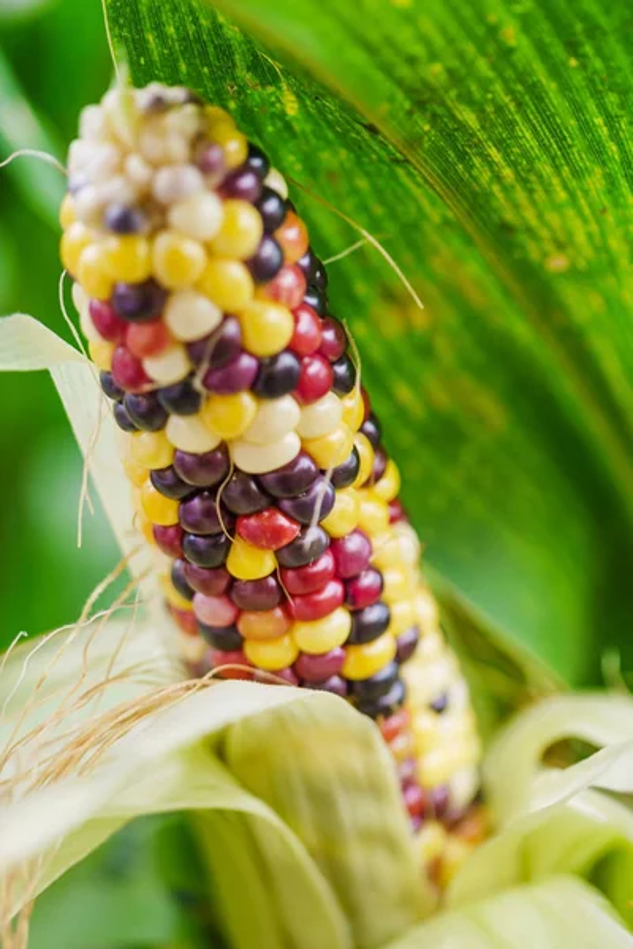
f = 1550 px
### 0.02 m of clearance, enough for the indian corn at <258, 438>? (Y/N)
N

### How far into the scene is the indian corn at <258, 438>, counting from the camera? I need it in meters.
0.206 m

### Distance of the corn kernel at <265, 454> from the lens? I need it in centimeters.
20.8 cm

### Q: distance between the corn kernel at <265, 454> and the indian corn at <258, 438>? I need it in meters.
0.003 m

